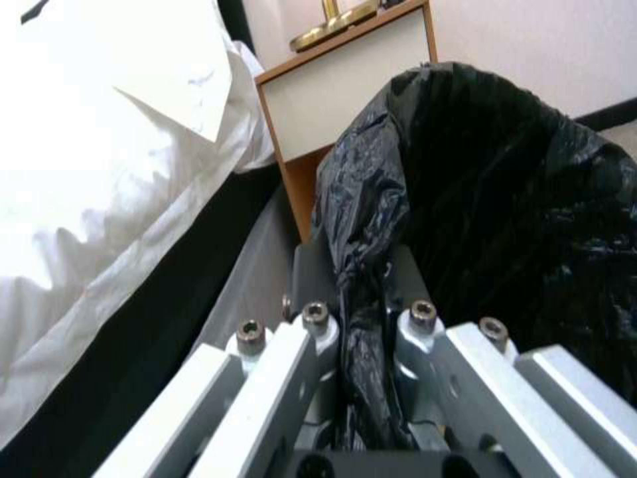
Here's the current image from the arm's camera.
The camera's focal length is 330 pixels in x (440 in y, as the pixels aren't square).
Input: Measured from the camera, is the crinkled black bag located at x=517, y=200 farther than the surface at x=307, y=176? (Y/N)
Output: N
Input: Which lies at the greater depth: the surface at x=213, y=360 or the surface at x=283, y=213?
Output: The surface at x=283, y=213
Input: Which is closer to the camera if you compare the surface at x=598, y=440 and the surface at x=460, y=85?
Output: The surface at x=598, y=440
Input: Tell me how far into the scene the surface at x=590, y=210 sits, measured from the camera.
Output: 7.4 inches
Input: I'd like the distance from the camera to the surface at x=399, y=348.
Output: 3.7 inches
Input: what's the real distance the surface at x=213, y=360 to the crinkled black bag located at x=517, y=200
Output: 7.7 inches
